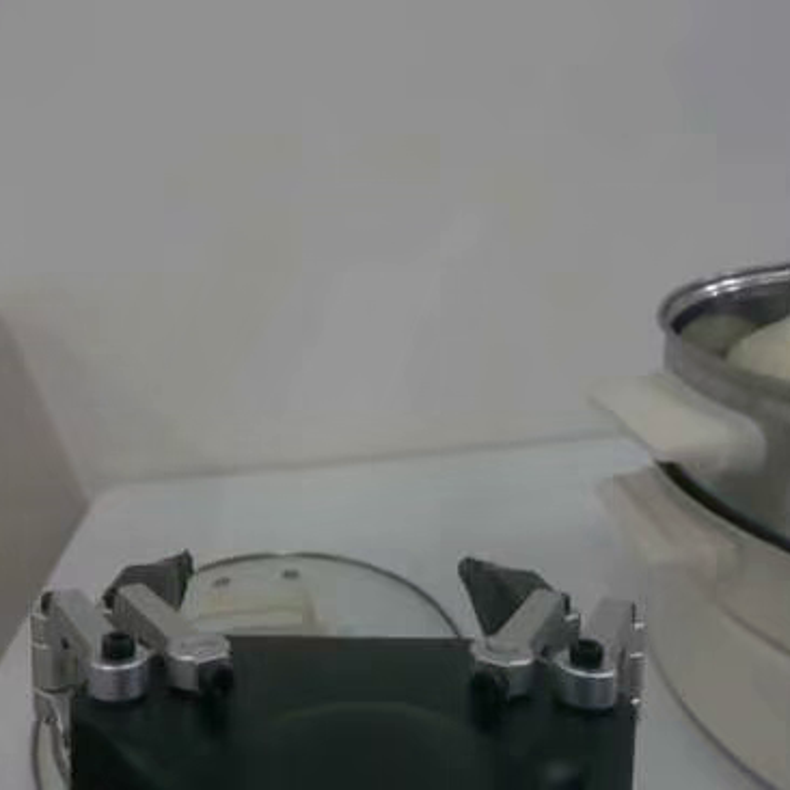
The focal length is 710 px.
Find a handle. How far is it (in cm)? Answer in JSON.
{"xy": [693, 432], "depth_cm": 31.1}
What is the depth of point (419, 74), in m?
0.614
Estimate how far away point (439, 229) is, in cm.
66.3
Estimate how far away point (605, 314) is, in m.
0.686
